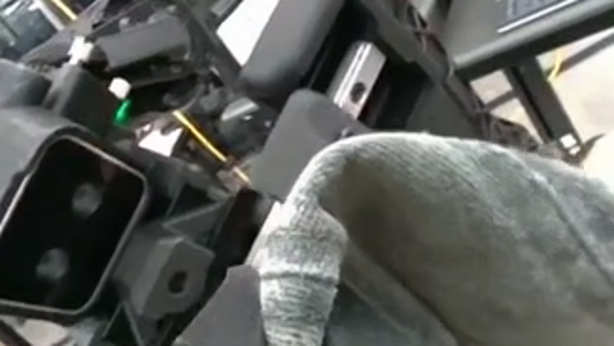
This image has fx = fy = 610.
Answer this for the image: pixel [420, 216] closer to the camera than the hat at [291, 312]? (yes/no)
No
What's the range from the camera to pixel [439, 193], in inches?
4.7 inches
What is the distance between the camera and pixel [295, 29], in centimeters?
19.4 centimeters
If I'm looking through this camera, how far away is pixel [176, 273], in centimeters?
17.5 centimeters
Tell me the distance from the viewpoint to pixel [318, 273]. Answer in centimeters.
9.2 centimeters
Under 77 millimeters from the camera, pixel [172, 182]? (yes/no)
No
